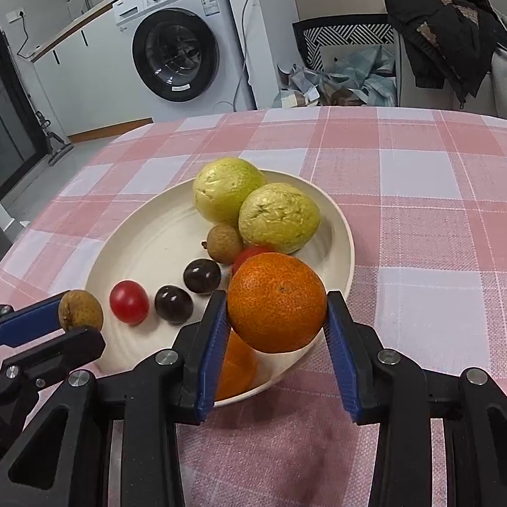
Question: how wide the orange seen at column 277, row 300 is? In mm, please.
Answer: It's about 37 millimeters across.

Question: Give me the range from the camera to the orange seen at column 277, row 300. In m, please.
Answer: The depth is 0.104 meters.

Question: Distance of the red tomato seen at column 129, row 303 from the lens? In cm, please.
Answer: The camera is 17.8 centimeters from the red tomato seen at column 129, row 303.

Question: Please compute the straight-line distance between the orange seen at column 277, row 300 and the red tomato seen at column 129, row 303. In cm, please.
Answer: They're about 12.5 centimeters apart.

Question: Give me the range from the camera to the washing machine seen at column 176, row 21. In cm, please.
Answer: About 105.1 centimeters from the camera.

